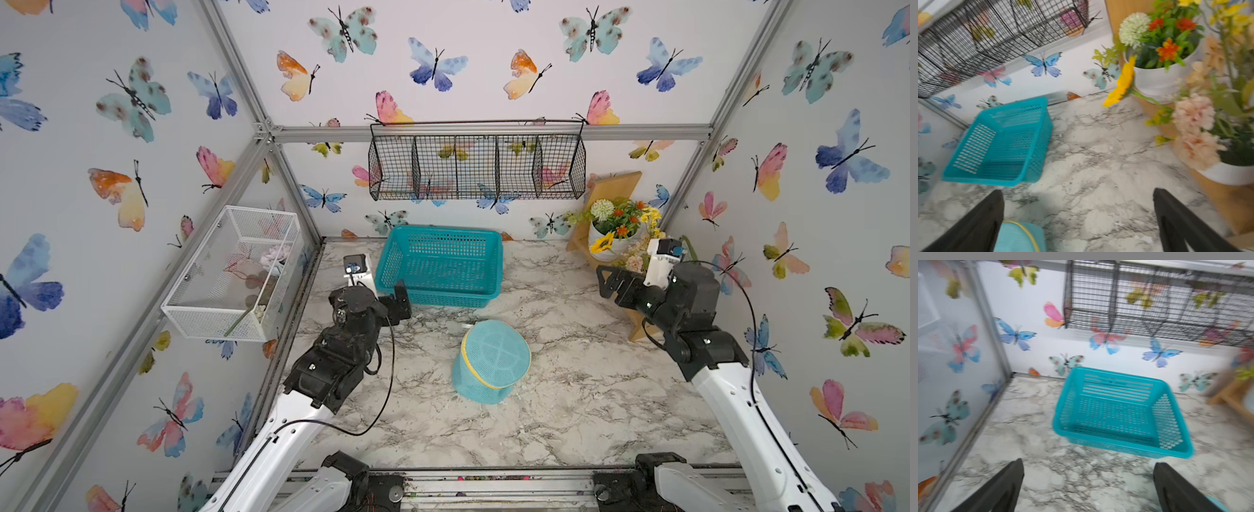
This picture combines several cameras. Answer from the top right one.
gripper-frame up/down to the bag at pixel 1019,236 ... Down by 238 mm.
sideways move to the bag at pixel 1019,236 ... Left by 104 mm.
